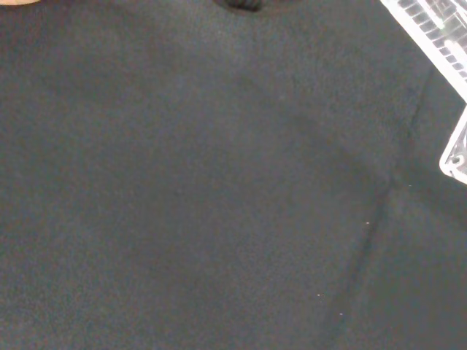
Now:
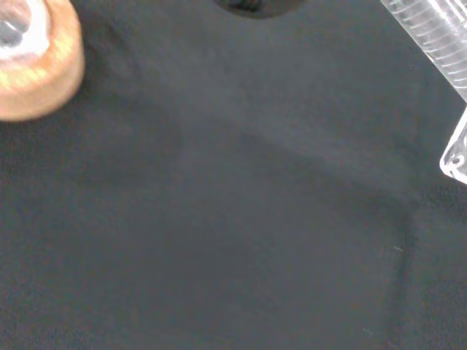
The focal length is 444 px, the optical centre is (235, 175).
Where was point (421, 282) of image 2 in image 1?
[384, 261]
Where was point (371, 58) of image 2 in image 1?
[385, 26]
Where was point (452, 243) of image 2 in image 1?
[421, 229]
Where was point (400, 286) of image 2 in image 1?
[363, 260]
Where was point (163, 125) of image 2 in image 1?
[158, 45]
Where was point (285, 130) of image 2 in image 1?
[285, 81]
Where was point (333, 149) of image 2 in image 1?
[328, 112]
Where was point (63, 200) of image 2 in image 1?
[35, 103]
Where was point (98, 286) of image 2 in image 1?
[59, 202]
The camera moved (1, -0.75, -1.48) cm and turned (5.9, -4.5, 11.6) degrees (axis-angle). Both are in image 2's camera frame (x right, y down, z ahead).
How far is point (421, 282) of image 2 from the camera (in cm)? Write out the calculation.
Match in image 1: (384, 261)
Lens distortion: small
Without the rotation = (384, 261) rotated by (-5.9, 4.5, -11.6) degrees = (448, 275)
Parallax in x = 448 - 421 = 27 px
Pixels from centre = 448 - 235 = 213 px
Depth = (focal length × move right - pixels from centre × move ahead) / parallax = (444 × 1 - 213 × (-1.48)) / 27 = (444 - (-315.24)) / 27 = 759.24 / 27 = 28.1 cm
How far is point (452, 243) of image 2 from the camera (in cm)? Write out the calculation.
Match in image 1: (421, 229)
Lens distortion: small
Without the rotation = (421, 229) rotated by (-5.9, 4.5, -11.6) degrees = (479, 234)
Parallax in x = 479 - 452 = 27 px
Pixels from centre = 479 - 235 = 244 px
Depth = (focal length × move right - pixels from centre × move ahead) / parallax = (444 × 1 - 244 × (-1.48)) / 27 = (444 - (-361.12)) / 27 = 805.12 / 27 = 29.8 cm
